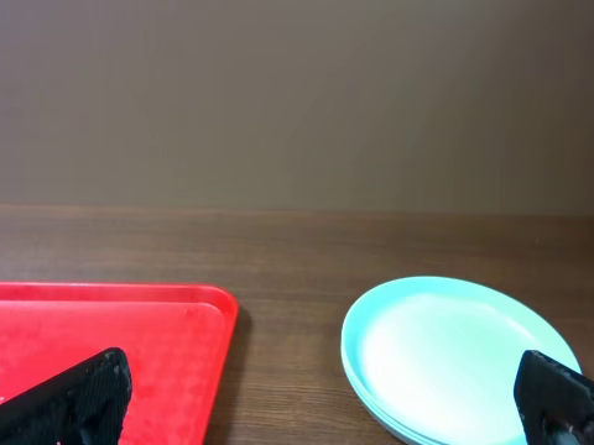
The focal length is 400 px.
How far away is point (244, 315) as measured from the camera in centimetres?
40.2

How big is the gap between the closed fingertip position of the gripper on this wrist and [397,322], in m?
0.292

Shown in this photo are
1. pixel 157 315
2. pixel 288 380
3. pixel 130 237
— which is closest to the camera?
pixel 288 380

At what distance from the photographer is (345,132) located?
0.575 meters

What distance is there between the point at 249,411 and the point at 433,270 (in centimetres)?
27.3

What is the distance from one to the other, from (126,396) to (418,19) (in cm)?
54.6

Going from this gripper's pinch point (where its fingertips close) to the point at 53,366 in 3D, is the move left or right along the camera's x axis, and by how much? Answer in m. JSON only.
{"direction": "left", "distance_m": 0.208}

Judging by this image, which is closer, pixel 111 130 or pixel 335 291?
pixel 335 291

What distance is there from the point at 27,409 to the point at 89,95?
0.609 metres

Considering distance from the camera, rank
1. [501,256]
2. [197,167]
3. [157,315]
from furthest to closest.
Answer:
1. [197,167]
2. [501,256]
3. [157,315]

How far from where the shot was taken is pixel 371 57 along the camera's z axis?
53.0 centimetres

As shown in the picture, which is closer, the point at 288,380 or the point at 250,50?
the point at 288,380

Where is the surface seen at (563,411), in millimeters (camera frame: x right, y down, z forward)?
(51, 36, 73)

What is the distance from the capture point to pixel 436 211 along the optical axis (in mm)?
617

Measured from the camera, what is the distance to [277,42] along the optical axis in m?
0.532

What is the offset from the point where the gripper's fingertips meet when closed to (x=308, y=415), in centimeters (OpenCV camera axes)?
(0.3, 10.9, 20.2)

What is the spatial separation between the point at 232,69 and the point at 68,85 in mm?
233

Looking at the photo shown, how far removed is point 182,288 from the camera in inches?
16.56

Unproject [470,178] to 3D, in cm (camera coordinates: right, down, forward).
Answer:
(26.3, -6.7, 59.0)

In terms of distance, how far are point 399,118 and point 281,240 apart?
0.240 metres

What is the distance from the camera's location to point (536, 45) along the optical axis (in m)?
0.506

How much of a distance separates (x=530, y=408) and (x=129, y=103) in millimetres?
612

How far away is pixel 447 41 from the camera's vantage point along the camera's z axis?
1.687 ft

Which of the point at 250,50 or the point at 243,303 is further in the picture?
the point at 250,50

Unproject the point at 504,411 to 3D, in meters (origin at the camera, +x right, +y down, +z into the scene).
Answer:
(0.154, 0.140, 0.287)

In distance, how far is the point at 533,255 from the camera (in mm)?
493

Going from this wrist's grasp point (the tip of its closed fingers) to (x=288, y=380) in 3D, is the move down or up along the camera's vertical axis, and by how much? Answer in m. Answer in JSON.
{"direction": "down", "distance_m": 0.094}
